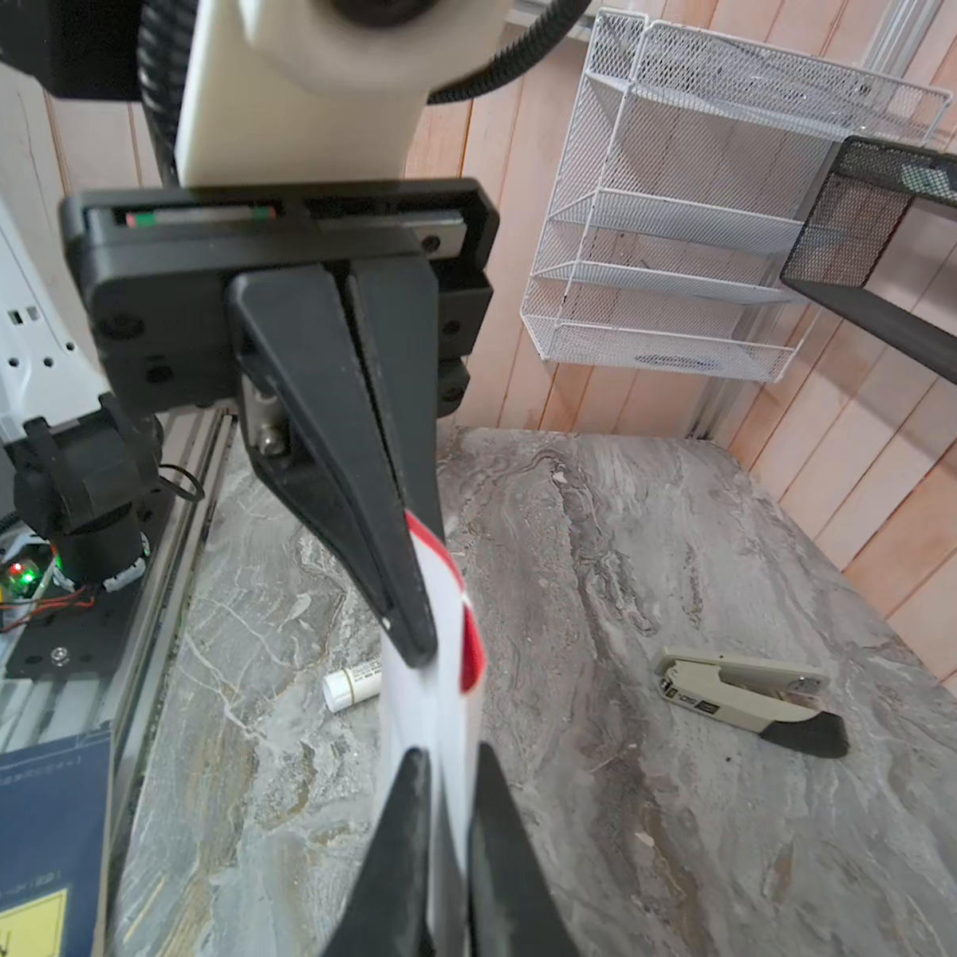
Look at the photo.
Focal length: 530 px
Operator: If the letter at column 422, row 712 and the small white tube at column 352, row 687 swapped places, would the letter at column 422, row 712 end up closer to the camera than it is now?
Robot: no
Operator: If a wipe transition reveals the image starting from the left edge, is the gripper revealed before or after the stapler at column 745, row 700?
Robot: before
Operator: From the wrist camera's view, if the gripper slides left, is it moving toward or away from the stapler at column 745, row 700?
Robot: away from
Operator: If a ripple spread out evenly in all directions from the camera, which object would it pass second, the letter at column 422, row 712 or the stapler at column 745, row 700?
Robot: the stapler
